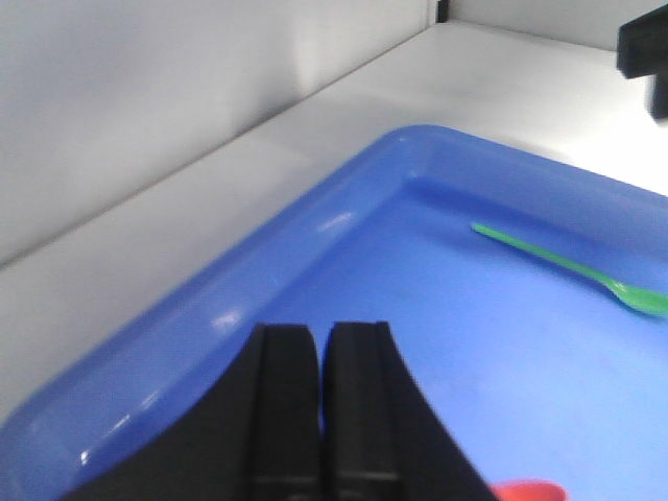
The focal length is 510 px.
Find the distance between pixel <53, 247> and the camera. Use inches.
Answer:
About 14.0 in.
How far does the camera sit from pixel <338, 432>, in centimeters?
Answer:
Approximately 7.7 cm.
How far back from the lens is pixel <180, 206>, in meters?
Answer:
Pixel <180, 206> sits about 0.380 m away.
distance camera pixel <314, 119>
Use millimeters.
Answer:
It's about 466 mm away.
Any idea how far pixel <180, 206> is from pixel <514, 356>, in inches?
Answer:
Just about 9.8 in.
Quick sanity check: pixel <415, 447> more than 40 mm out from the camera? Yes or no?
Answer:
yes
